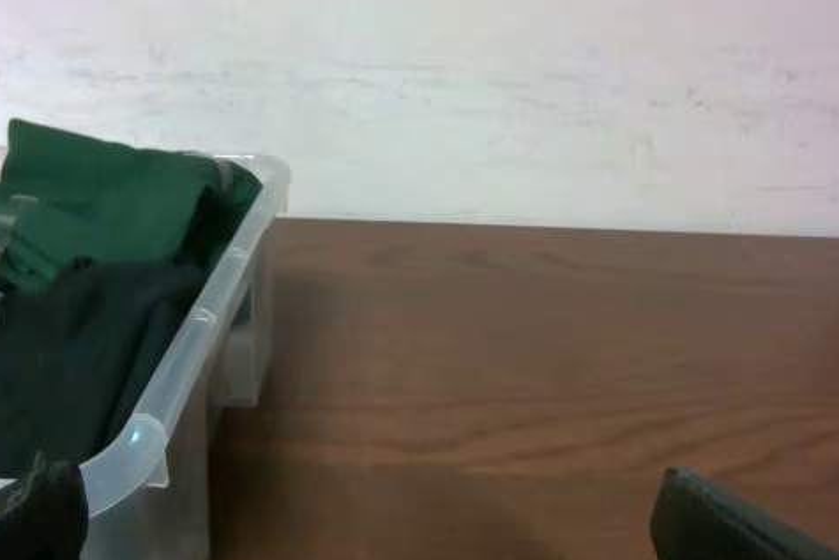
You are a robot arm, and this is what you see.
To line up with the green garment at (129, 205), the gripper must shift left.
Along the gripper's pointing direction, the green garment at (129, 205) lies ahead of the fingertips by 8 inches.
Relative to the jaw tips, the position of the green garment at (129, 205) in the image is higher.
